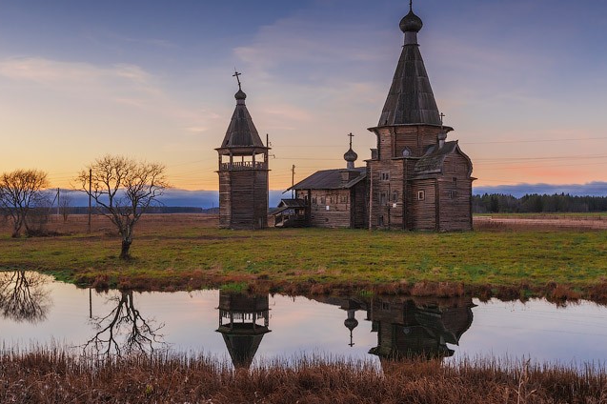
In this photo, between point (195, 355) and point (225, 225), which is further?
point (225, 225)

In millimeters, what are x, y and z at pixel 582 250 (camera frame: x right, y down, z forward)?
(15768, 2737, 30174)

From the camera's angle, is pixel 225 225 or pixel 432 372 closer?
pixel 432 372

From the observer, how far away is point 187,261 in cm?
2714

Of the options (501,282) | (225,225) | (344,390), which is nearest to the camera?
(344,390)

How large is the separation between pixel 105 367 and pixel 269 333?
5210 millimetres

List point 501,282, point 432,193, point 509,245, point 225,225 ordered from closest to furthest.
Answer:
point 501,282, point 509,245, point 432,193, point 225,225

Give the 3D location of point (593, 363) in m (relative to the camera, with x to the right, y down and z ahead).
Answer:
(5.64, 3.15, 10.34)

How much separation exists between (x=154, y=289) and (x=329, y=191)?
38.3 meters

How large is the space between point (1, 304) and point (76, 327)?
549cm

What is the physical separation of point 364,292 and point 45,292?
1284 centimetres

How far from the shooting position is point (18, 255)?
31157mm

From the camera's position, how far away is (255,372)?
9364mm

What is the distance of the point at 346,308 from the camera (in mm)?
17290

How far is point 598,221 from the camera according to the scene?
58.8 m

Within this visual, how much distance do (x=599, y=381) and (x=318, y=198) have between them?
50575 mm

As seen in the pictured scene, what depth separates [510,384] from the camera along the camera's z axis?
8831mm

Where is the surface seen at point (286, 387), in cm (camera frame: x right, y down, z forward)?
(-29, 314, 879)

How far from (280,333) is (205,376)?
5081mm

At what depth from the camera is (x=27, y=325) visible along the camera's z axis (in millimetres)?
15334

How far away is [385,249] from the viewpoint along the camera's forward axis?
31595 millimetres

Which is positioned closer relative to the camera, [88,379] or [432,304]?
[88,379]

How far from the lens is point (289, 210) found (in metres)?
59.8
